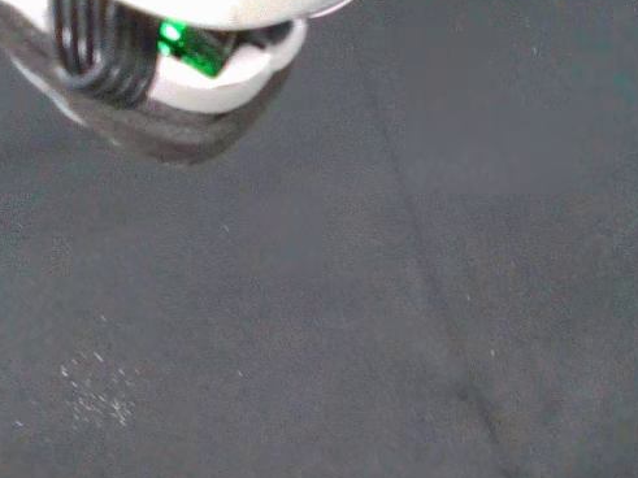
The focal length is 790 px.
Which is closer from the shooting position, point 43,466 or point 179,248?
point 43,466

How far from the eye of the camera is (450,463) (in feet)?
0.920

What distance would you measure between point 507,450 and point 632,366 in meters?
0.063

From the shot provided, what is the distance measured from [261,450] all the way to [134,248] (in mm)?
131

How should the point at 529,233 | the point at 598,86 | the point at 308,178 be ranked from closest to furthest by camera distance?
the point at 529,233 → the point at 308,178 → the point at 598,86

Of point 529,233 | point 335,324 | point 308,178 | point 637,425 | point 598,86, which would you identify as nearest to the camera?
point 637,425

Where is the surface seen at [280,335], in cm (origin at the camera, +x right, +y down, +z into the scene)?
(-1.6, 4.1, 33.0)

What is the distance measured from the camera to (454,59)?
477 mm

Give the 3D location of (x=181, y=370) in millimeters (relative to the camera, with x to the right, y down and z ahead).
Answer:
(-56, 54, 321)

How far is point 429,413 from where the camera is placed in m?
0.297

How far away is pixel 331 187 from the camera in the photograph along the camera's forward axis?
399 millimetres

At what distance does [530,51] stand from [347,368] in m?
0.256

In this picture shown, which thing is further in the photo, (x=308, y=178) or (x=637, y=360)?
(x=308, y=178)

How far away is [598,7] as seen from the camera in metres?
0.506

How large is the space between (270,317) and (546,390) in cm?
11.6

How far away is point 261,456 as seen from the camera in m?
0.289

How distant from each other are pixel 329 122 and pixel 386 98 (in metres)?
0.038

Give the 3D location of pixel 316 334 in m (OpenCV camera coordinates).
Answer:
(-0.001, 0.040, 0.329)

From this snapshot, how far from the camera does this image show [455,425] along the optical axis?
0.292 metres

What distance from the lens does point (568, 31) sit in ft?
1.601

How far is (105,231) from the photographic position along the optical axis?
0.389m

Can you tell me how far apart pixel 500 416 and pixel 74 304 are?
189 mm

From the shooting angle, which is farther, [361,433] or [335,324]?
[335,324]
